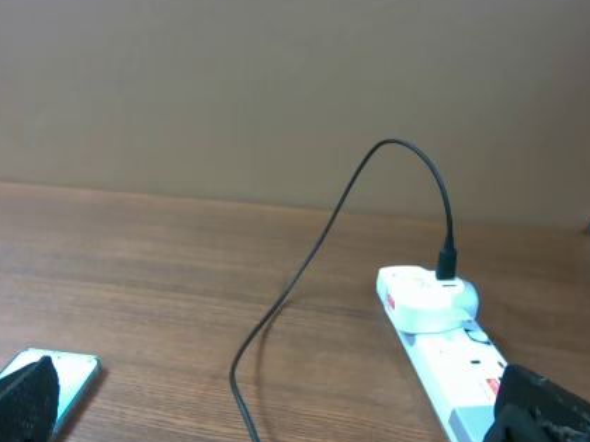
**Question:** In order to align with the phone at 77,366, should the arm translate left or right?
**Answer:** Left.

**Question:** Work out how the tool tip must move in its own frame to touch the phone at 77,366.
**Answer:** Left 15.0 cm, then down 16.9 cm, then forward 18.9 cm.

